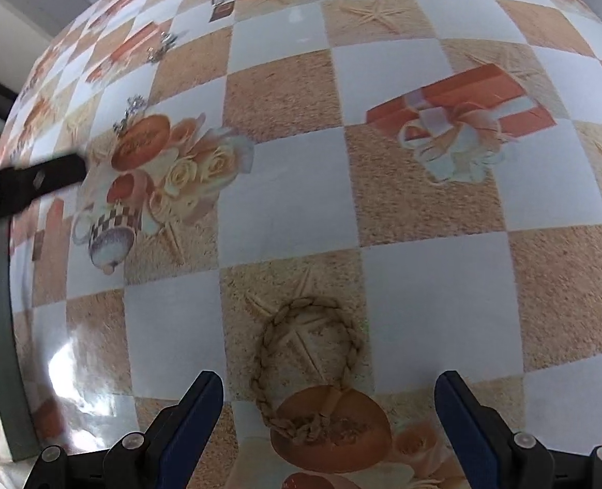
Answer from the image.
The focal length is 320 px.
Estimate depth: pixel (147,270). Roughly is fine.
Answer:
approximately 160 millimetres
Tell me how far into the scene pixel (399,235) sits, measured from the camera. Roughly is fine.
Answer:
approximately 130 millimetres
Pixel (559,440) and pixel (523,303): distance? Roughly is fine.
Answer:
approximately 69 millimetres
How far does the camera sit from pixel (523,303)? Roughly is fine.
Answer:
approximately 109 millimetres
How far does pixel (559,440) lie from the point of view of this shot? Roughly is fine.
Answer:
approximately 85 millimetres
